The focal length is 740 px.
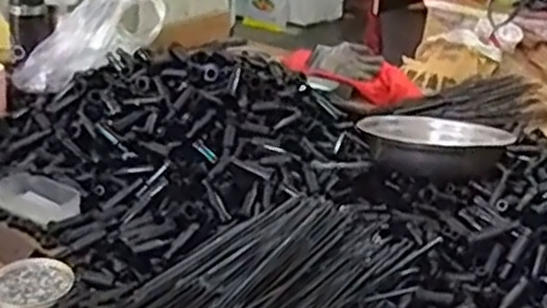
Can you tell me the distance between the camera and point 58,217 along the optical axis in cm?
97.9

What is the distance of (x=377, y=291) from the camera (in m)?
0.818

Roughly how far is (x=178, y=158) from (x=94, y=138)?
5.67 inches

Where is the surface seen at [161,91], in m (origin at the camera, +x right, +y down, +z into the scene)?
(-0.169, -0.095, 1.128)

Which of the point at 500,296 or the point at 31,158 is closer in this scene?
the point at 500,296

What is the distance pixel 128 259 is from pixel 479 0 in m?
1.895

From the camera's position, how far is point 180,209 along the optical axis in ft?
3.151

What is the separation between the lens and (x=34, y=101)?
1244 mm

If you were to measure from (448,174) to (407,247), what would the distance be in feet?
0.512

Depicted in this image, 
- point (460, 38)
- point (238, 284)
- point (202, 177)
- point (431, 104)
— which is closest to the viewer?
point (238, 284)

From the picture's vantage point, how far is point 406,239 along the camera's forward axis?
2.936ft

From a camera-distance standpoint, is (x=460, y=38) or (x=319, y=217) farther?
(x=460, y=38)

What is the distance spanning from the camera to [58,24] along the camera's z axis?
51.29 inches

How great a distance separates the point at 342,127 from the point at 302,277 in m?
0.382

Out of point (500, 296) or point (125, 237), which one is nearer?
point (500, 296)

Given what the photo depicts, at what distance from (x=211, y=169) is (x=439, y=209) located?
0.310 m

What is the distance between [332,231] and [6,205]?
17.90 inches

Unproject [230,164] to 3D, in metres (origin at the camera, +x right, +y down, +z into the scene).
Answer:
(-0.059, 0.015, 1.032)

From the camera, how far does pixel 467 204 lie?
3.073ft

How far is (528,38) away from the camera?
239.5 centimetres

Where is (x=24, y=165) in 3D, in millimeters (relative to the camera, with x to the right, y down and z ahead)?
(-354, 17, 1075)

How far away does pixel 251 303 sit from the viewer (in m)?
0.776

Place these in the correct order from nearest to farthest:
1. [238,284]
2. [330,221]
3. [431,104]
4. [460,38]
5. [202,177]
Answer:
[238,284] < [330,221] < [202,177] < [431,104] < [460,38]
